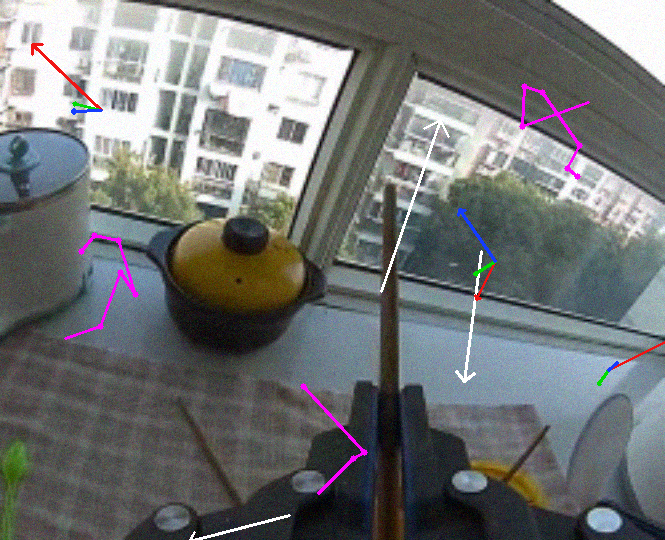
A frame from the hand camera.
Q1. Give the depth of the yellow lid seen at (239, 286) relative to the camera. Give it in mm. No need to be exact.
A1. 414 mm

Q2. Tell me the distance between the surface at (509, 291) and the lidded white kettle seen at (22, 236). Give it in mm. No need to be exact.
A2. 684 mm

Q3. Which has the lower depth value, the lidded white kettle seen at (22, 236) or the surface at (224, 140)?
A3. The lidded white kettle seen at (22, 236)

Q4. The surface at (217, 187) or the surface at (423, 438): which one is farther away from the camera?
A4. The surface at (217, 187)

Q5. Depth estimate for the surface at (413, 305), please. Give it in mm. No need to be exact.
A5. 625 mm

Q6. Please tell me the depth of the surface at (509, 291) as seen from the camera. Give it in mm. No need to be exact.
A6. 684 mm

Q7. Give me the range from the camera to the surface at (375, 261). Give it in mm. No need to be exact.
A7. 628 mm

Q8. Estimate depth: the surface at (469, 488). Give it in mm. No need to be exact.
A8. 72 mm

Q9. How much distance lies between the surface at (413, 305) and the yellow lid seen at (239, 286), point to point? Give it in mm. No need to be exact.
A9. 298 mm

